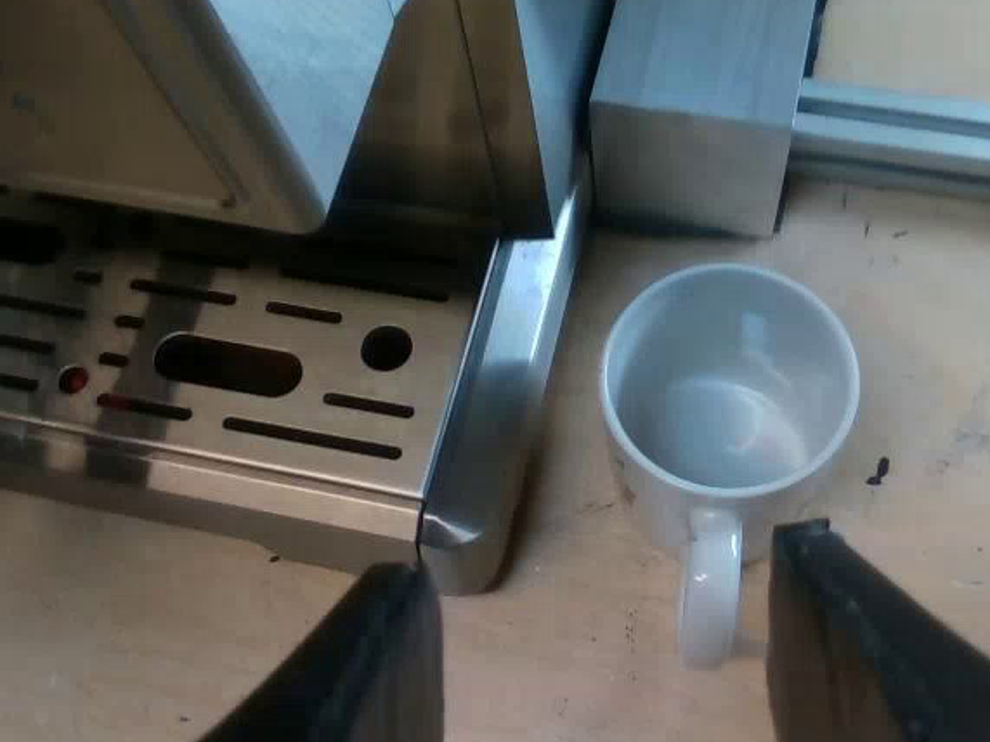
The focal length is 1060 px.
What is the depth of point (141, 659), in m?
0.41
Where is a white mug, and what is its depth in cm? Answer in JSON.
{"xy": [730, 370], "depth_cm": 41.4}
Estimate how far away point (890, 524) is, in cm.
40.9
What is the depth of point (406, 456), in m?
0.37
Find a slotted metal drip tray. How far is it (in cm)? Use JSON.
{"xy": [255, 373], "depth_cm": 39.8}
